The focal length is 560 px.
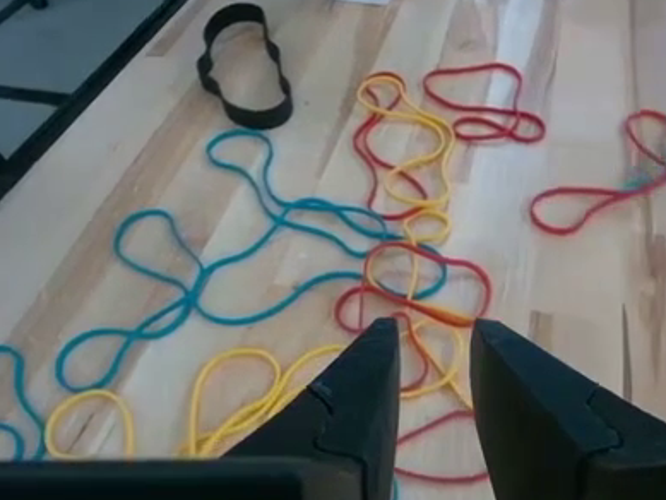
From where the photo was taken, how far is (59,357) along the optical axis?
0.279 m

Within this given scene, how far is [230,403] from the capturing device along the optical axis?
255 millimetres

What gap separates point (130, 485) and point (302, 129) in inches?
13.74

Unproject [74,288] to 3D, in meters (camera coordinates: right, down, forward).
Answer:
(-0.134, 0.020, 0.307)

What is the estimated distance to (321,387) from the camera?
7.4 centimetres

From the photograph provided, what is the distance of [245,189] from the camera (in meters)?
0.341

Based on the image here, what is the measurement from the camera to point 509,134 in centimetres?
34.6

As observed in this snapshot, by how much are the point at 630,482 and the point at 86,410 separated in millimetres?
257

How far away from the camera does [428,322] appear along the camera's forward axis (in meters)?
0.267

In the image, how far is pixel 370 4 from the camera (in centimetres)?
47.0

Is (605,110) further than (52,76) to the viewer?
No

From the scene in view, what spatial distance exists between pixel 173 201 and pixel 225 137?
0.060m

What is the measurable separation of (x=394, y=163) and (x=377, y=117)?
46 millimetres

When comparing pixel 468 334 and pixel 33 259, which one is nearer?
pixel 468 334

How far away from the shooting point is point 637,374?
0.779 feet

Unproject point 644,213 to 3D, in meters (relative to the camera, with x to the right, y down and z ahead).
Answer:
(0.173, -0.021, 0.294)

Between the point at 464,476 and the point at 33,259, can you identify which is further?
the point at 33,259
